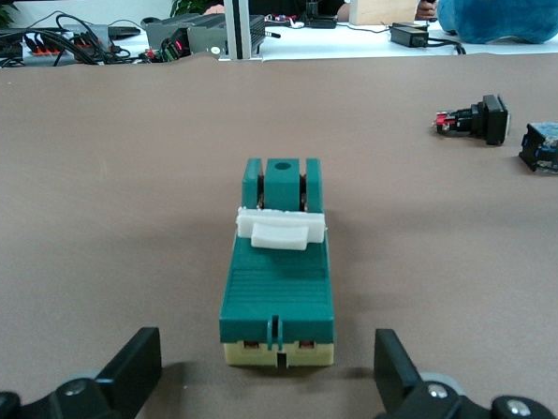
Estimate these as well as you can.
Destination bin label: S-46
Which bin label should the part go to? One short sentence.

It should go to bin S-46.

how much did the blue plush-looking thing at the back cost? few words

Can't tell from the photo.

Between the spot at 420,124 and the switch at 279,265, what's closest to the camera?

Closer: the switch at 279,265

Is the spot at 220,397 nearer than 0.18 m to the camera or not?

Yes

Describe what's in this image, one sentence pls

A green, white and cream electrical-looking part sits on a brown surface between two black gripper fingers, with two small dark components to the right and cables and equipment on a white table behind.

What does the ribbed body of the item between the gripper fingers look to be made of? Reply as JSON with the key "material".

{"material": "plastic"}

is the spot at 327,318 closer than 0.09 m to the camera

No

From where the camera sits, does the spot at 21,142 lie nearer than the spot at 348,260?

No

